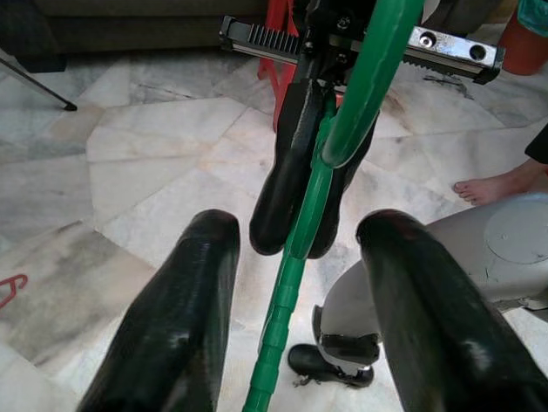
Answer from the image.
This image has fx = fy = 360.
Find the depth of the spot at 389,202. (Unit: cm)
~105.6 cm
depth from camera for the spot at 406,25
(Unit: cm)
~6.2 cm
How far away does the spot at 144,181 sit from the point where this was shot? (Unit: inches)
~40.7 in
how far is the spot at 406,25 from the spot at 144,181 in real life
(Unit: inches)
~41.4 in
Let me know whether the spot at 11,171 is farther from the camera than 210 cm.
nope
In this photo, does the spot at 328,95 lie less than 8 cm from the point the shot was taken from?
nope
